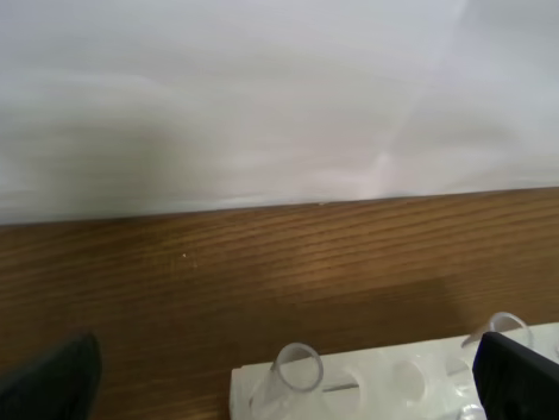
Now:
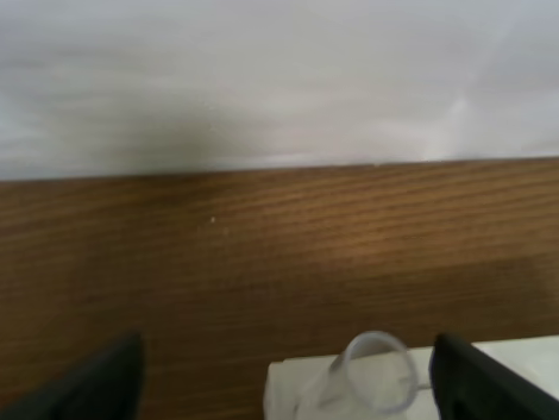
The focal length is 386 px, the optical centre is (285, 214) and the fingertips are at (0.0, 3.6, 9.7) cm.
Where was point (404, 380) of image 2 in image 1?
[316, 374]
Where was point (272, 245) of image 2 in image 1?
[235, 276]
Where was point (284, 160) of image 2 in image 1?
[244, 201]
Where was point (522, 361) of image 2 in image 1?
[408, 360]
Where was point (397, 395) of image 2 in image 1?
[311, 382]
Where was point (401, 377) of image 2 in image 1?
[314, 372]
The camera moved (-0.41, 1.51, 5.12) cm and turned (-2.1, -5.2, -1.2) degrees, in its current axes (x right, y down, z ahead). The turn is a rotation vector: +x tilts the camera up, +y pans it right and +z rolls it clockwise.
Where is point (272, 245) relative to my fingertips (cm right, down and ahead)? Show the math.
In image 1: (235, 276)
Lens distortion: small
With the camera's turn undone = (235, 276) rotated by (2.1, 5.2, 1.2) degrees = (269, 260)
Parallax in y = 260 - 245 = 15 px
Pixels from centre = 260 - 214 = 46 px
Depth = (focal length × move down - pixels from centre × move ahead) / parallax = (386 × 1.51 - 46 × 5.12) / 15 = (582.86 - 235.52) / 15 = 347.34 / 15 = 23.2 cm
Right of the camera = (x - centre x) × depth / focal length = (272 - 285) × 23.2 / 386 = -0.8 cm
Down from the camera = (y - centre y) × depth / focal length = (245 - 214) × 23.2 / 386 = 1.9 cm
Offset = (right, down, depth) - fingertips = (-0.8, 1.9, 23.2) - (0.0, 3.6, 9.7) = (-0.8, -1.7, 13.5) cm
Between the fingers? no
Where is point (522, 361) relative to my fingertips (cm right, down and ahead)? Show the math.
In image 1: (408, 360)
Lens distortion: small
With the camera's turn undone = (408, 360) rotated by (2.1, 5.2, 1.2) degrees = (443, 352)
Parallax in x = 443 - 522 = -79 px
Pixels from centre = 443 - 285 = 158 px
Depth = (focal length × move right - pixels from centre × move ahead) / parallax = (386 × (-0.41) - 158 × 5.12) / (-79) = (-158.26 - 808.96) / (-79) = -967.22 / (-79) = 12.2 cm
Right of the camera = (x - centre x) × depth / focal length = (522 - 285) × 12.2 / 386 = 7.5 cm
Down from the camera = (y - centre y) × depth / focal length = (361 - 214) × 12.2 / 386 = 4.6 cm
Offset = (right, down, depth) - fingertips = (7.5, 4.6, 12.2) - (0.0, 3.6, 9.7) = (7.5, 1.0, 2.5) cm
Between the fingers? no
